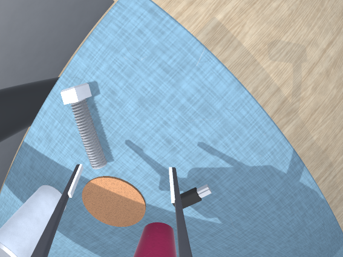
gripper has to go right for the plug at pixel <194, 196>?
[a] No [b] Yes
[b]
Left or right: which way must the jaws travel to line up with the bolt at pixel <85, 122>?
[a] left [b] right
[a]
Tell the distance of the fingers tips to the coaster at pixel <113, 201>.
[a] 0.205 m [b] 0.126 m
[b]
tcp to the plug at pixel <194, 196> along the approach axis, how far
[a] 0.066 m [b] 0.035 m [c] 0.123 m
[b]
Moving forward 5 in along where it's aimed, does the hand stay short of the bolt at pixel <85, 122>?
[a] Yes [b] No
[b]
